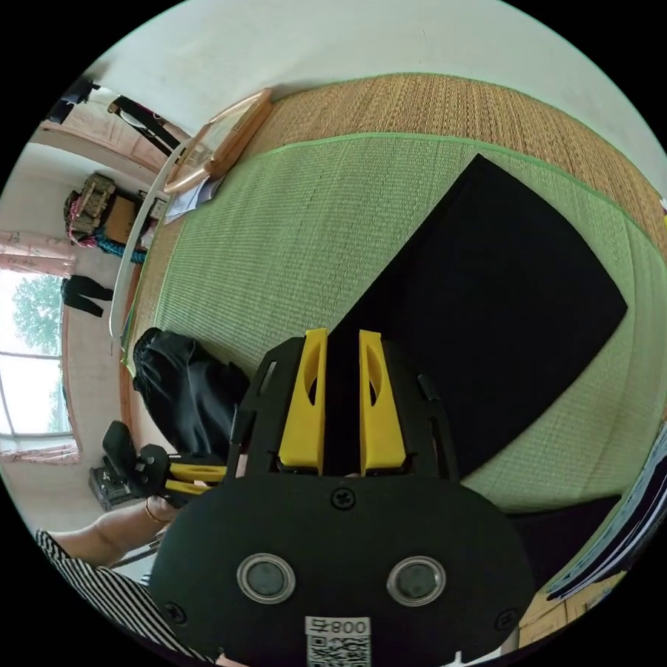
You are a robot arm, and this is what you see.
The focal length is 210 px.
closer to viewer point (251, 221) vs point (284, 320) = point (284, 320)
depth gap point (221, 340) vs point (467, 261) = 17.7 cm
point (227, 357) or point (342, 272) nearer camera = point (342, 272)
